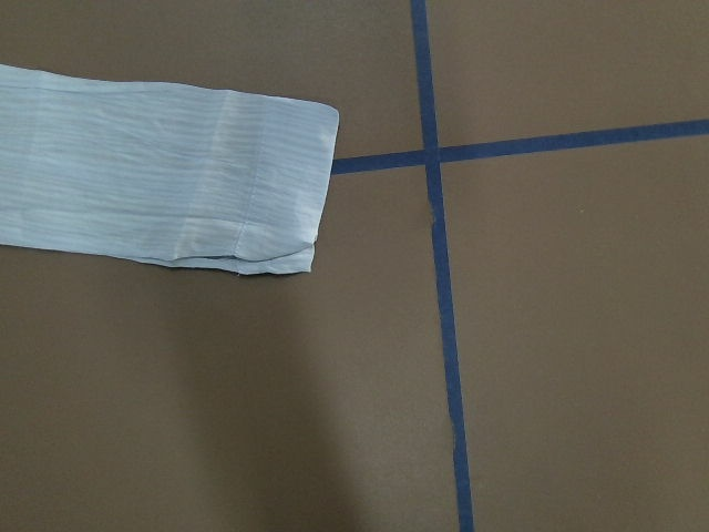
Distance of the spot at (554, 415) from the lens? Report lengths in centimetres. Just the number.
35.3
Can you tell how far the spot at (102, 252) is from the camera? Report lengths in centimetres. Just the number.
34.9
How far from the cuff near (288, 175) is the spot at (102, 252)? Report lengths in centimetres. Just the number.
13.8
Say how far the spot at (276, 499) is from the spot at (352, 169). Report lengths in centimetres. Just the number.
23.5
How far does the spot at (554, 415) sit from the spot at (96, 114)? Report lengths in centimetres. Just the number.
37.3
How far away does the cuff near (288, 175) sit from the point where this was shot? Report lengths in centimetres. Just the number.
34.5
